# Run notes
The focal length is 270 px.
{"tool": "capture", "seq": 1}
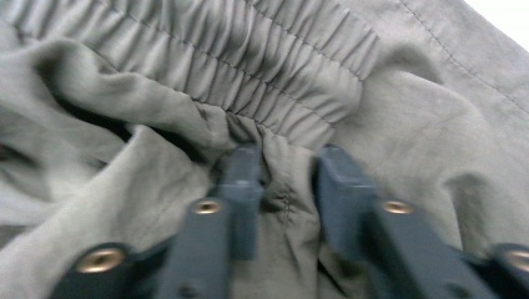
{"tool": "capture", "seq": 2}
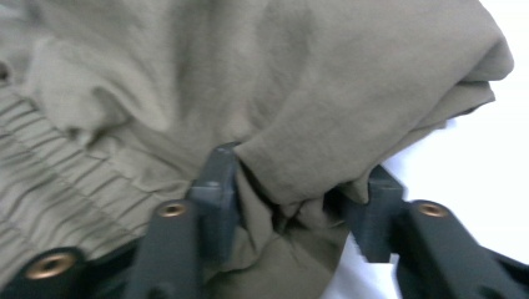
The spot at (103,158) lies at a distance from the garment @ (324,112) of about 12 centimetres.
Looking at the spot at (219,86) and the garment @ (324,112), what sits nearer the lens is the garment @ (324,112).
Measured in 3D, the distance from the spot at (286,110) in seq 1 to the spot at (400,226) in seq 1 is 7 centimetres.
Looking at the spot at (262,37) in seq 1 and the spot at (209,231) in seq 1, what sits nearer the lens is the spot at (209,231) in seq 1.
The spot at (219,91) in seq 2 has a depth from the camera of 12 centimetres.
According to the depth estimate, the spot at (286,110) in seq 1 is 12 centimetres from the camera.
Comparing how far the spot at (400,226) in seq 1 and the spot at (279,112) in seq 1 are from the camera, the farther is the spot at (279,112) in seq 1.
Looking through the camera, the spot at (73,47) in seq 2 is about 15 centimetres away.
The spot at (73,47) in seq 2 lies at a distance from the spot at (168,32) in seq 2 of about 8 centimetres.
